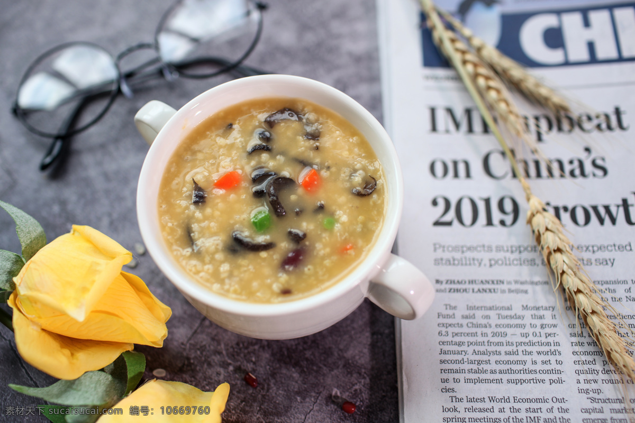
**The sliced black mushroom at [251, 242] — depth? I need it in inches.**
9.0 inches

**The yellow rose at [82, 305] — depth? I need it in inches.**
8.5 inches

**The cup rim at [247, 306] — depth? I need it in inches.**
8.4 inches

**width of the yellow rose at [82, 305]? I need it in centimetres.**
6.8 centimetres

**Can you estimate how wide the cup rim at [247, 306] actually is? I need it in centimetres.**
11.4 centimetres

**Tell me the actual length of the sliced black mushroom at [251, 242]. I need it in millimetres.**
18 millimetres

